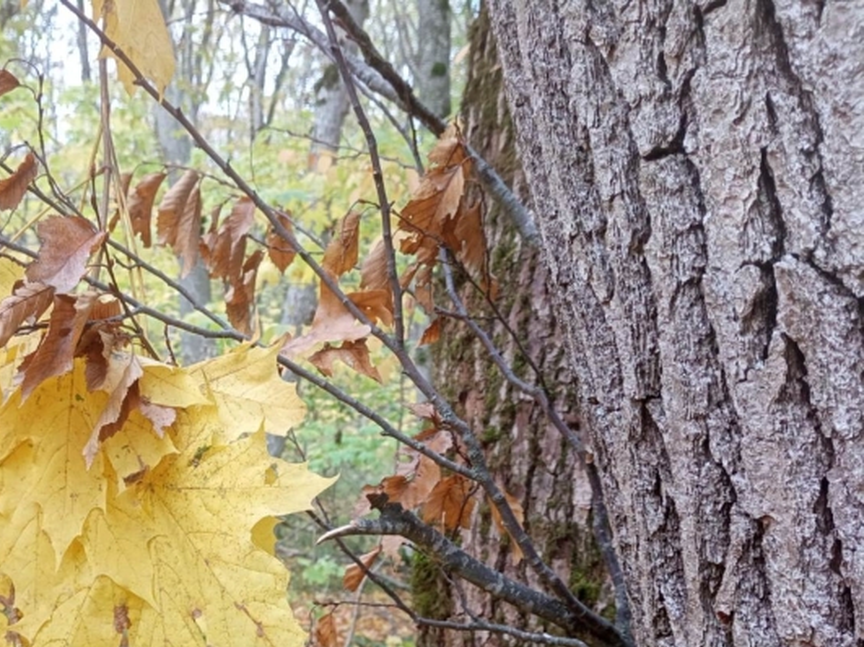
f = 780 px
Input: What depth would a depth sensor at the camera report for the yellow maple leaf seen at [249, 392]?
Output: Approximately 46.3 cm.
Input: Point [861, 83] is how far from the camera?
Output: Approximately 33.9 cm.
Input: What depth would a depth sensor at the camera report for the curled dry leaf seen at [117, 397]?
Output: Approximately 42.2 cm.
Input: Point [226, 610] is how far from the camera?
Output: Approximately 44.2 cm.
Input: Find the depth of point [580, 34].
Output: Approximately 42.6 cm.
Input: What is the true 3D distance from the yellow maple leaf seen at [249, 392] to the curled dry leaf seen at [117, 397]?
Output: Approximately 7.8 cm.
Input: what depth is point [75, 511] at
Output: Approximately 44.6 cm.
